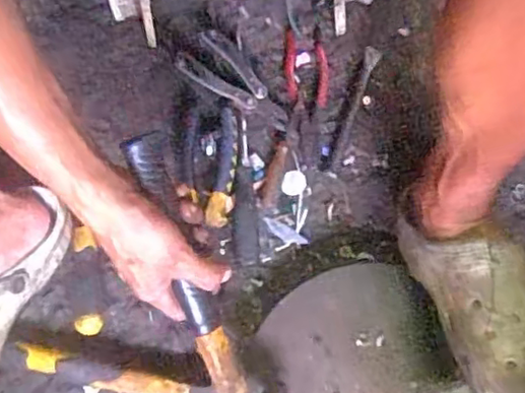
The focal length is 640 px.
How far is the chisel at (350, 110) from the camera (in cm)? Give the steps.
Opposite edges: (375, 48), (330, 171)
True size parallel to the image plane ≈ 15.0 cm
Apparent size = √((375 - 330)² + (171 - 48)²) = 131 px
Distance from the camera = focal length × true size / apparent size = 640 × 15.0 / 131 = 73.3 cm
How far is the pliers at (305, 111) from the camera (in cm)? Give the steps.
Opposite edges: (314, 42), (314, 167)
True size parallel to the image plane ≈ 14.2 cm
Apparent size = 167 - 42 = 125 px
Distance from the camera = focal length × true size / apparent size = 640 × 14.2 / 125 = 72.7 cm
